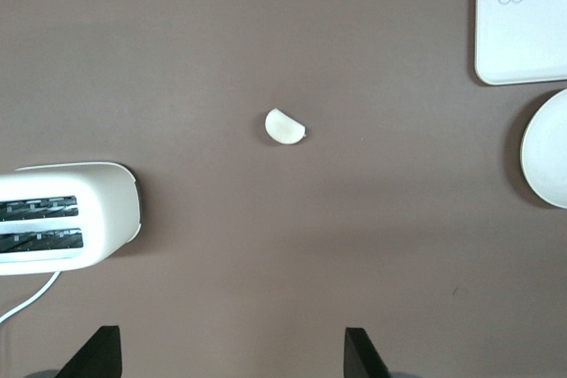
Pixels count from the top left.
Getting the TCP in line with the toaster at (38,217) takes 26.7 cm to the left and 2.0 cm up.
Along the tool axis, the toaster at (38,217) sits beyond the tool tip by 31.9 cm.
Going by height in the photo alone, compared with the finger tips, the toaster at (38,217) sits higher.
